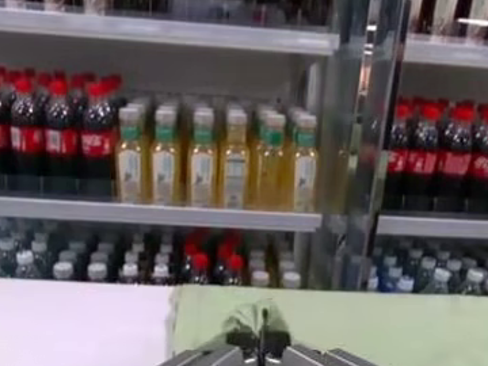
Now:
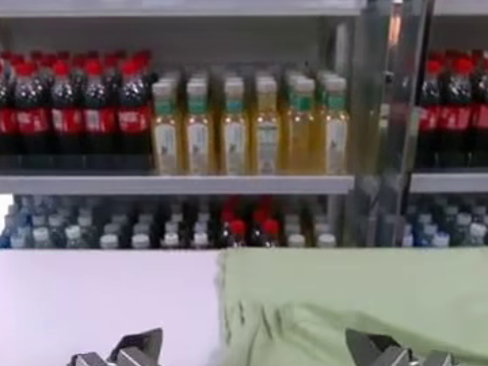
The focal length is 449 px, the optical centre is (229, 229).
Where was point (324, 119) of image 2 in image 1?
[294, 156]
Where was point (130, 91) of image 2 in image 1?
[96, 114]
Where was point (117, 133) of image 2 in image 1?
[78, 156]
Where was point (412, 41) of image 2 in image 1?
[382, 84]
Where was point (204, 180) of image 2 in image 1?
[168, 211]
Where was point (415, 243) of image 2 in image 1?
[380, 285]
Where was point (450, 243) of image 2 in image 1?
[415, 287]
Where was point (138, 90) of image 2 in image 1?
[104, 113]
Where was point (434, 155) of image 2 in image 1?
[401, 198]
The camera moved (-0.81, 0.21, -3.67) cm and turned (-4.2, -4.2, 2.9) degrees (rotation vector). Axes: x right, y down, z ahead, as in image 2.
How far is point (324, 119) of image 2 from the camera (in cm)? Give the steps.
In image 1: (294, 156)
Lens distortion: small
Without the rotation = (294, 156) rotated by (4.2, 4.2, -2.9) degrees = (325, 116)
Parallax in y = 116 - 119 = -3 px, too small to triangulate
Depth by eye ~ 94.5 cm
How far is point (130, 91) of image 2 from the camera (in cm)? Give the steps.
In image 1: (96, 114)
Lens distortion: small
Without the rotation = (96, 114) rotated by (4.2, 4.2, -2.9) degrees = (122, 87)
Parallax in x = 122 - 130 = -8 px, too small to triangulate
Depth by eye ~ 92.0 cm
